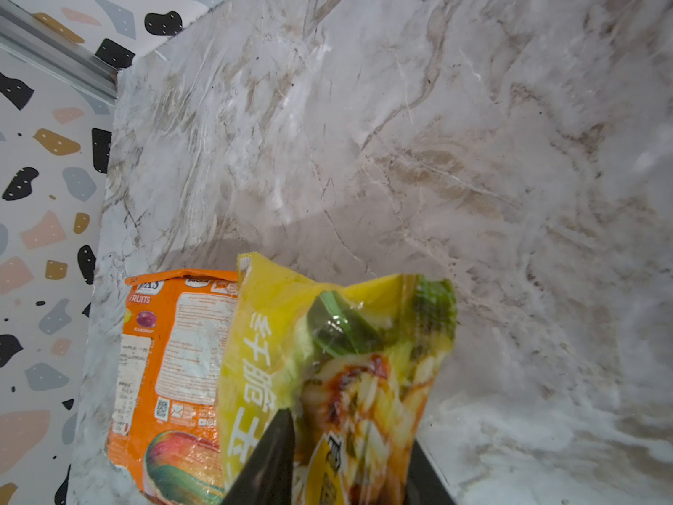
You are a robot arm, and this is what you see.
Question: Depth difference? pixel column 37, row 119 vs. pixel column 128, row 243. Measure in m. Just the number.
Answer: 0.048

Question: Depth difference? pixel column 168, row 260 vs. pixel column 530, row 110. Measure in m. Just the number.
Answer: 0.121

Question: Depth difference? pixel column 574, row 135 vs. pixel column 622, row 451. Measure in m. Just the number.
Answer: 0.024

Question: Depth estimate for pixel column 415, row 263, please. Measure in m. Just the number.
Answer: 0.150

